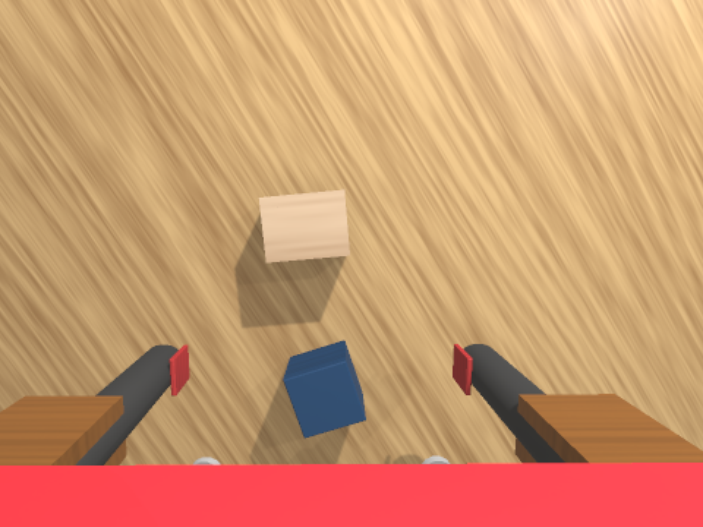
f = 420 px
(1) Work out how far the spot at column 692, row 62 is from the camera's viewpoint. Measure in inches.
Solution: 6.7 inches
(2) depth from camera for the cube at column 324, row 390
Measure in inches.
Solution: 6.2 inches
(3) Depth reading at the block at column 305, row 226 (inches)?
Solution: 6.1 inches
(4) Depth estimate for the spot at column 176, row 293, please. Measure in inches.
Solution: 6.9 inches
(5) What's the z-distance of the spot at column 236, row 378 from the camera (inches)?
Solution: 7.2 inches
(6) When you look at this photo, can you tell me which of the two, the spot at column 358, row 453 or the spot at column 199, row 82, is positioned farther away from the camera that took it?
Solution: the spot at column 358, row 453
